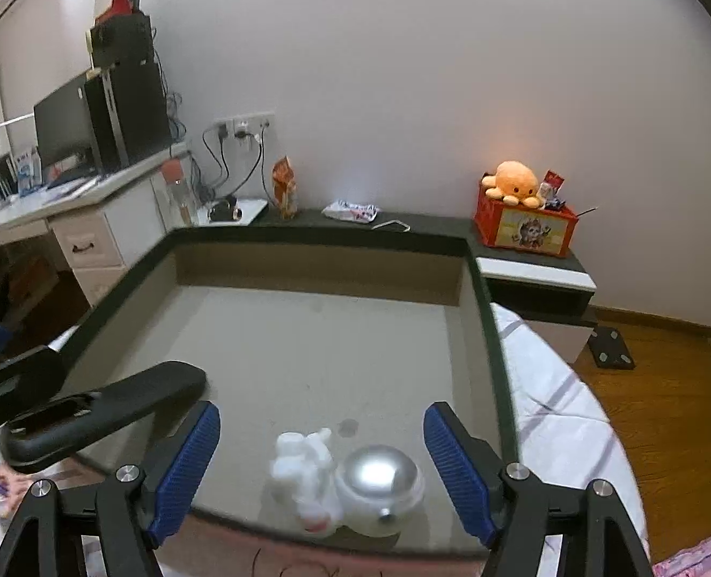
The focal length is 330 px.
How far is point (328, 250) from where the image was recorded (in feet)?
0.915

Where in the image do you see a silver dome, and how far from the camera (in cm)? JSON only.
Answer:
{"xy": [353, 482], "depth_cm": 11.8}

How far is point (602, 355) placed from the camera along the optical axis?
3.643 feet

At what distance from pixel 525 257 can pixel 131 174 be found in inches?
49.23

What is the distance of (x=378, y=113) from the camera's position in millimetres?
998

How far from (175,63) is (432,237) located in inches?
49.44

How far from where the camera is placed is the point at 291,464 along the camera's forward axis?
0.378 ft

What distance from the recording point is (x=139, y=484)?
5.8 cm

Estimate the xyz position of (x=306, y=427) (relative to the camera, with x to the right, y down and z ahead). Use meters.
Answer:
(-0.028, 0.082, 0.182)

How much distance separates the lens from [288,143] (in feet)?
3.573

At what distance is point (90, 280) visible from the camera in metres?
0.855

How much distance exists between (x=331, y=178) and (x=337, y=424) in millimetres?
1085

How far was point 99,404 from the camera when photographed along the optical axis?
0.409 feet

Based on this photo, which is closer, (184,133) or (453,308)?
(453,308)

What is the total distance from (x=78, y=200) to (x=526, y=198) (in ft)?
4.307

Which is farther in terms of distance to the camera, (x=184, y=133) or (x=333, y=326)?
(x=184, y=133)

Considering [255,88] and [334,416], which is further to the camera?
[255,88]

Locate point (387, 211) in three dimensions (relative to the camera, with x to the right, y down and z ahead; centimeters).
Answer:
(12.0, -28.6, 120.8)
